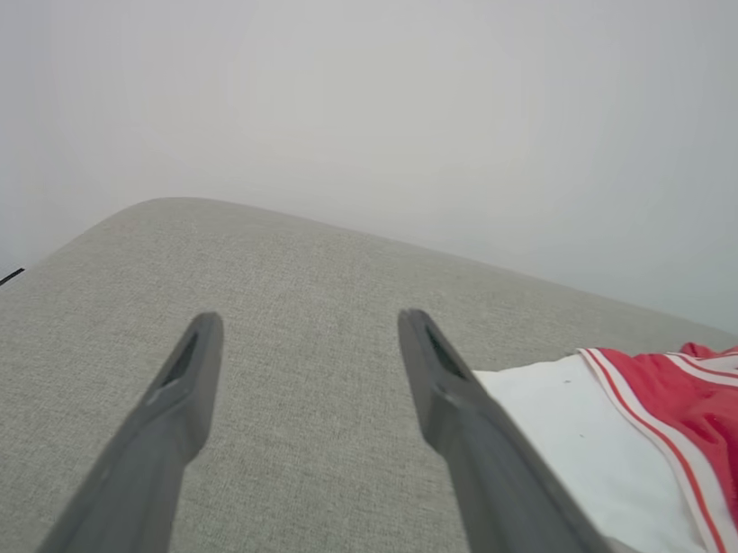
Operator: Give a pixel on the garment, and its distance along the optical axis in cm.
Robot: (x=728, y=449), 26 centimeters
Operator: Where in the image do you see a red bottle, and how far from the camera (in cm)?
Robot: This photo doesn't show any red bottle.
